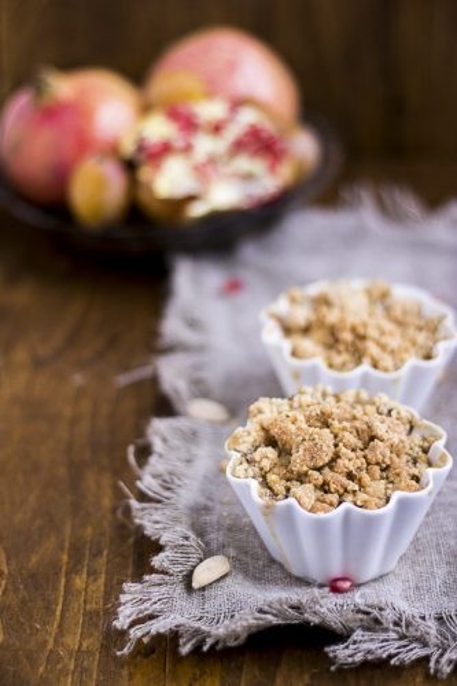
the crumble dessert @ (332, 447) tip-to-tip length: 0.077 m.
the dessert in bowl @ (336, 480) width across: 0.081 m.
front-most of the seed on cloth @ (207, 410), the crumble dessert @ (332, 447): The crumble dessert.
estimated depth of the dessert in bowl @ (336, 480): 0.575 m.
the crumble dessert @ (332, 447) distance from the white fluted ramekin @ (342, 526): 0.032 m.
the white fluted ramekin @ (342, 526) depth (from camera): 0.571 m.
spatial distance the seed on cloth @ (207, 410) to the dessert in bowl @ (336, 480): 0.130 m.
